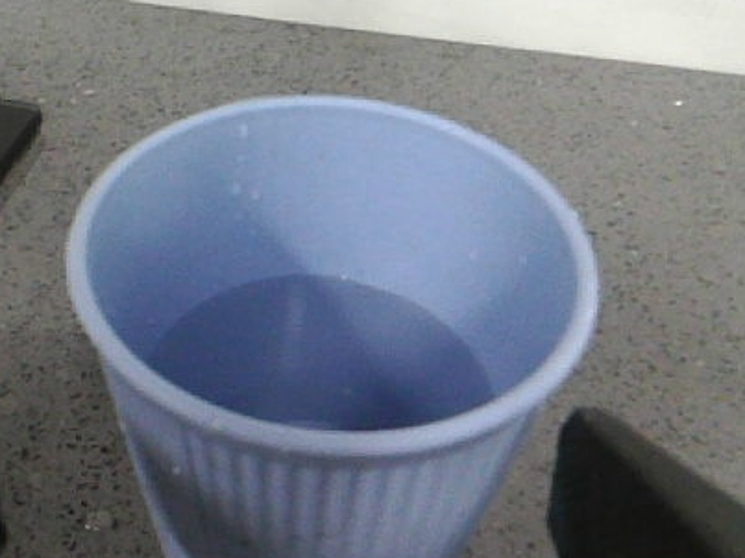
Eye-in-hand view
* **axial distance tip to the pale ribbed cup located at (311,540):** 1.3 cm
